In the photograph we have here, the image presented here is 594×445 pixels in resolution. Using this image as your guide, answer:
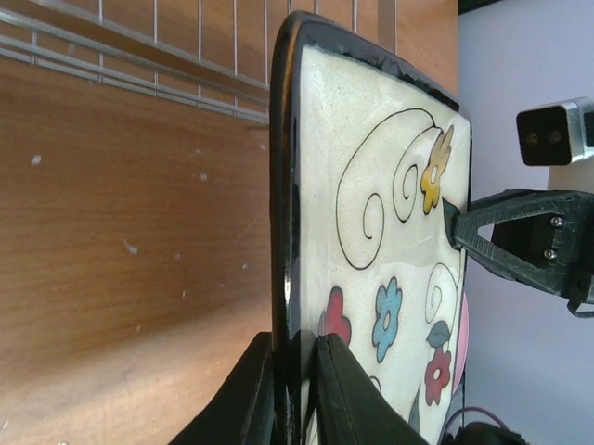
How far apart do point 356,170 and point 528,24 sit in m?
0.818

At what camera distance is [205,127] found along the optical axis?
10.44 inches

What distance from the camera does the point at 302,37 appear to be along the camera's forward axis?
0.282ft

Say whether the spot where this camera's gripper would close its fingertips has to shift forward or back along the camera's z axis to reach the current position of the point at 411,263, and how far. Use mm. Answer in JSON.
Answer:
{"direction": "forward", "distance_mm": 73}

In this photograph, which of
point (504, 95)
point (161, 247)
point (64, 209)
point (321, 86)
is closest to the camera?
point (321, 86)

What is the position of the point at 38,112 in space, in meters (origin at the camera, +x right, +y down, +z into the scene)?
(-0.133, -0.058, 0.187)

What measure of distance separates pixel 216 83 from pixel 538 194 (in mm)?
239

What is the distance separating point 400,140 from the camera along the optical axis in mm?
142

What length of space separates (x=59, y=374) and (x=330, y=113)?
0.657 ft

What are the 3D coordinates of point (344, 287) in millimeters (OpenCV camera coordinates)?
(16, 21, 116)

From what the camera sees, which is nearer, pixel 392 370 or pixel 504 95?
pixel 392 370

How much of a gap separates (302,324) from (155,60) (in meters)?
0.219

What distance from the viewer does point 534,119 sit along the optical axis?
0.851ft

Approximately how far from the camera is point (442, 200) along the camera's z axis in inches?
7.60

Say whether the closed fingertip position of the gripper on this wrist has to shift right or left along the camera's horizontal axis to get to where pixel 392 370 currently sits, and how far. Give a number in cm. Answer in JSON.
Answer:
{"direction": "right", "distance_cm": 4.2}

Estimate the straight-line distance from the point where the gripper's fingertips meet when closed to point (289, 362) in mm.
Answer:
15

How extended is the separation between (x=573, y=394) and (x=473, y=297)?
0.224m

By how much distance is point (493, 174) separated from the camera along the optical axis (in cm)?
73.4

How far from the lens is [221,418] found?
0.054m

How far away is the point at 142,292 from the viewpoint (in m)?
0.230

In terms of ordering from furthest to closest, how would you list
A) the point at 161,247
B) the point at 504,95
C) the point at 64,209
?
the point at 504,95 > the point at 161,247 > the point at 64,209

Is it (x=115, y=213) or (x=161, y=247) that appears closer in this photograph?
(x=115, y=213)

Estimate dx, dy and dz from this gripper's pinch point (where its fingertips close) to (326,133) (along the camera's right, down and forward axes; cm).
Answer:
(0.8, -6.0, 0.5)

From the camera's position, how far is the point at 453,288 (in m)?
0.220

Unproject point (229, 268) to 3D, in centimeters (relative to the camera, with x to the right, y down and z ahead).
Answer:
(-5.0, 3.5, 28.2)

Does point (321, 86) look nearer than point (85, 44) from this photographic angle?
Yes

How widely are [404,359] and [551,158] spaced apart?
0.189 metres
